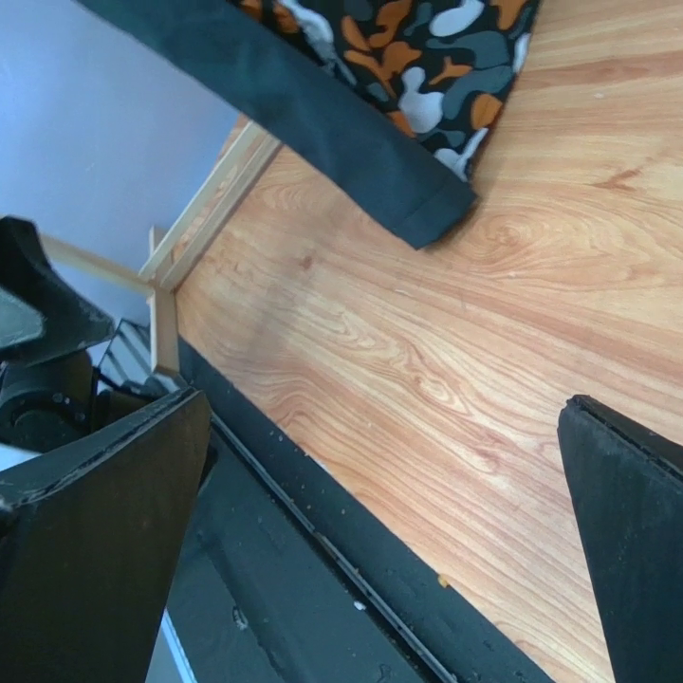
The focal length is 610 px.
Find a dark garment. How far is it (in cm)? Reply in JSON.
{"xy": [196, 31], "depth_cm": 31.2}
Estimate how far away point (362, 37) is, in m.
0.359
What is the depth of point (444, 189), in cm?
34.8
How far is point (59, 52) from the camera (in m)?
0.691
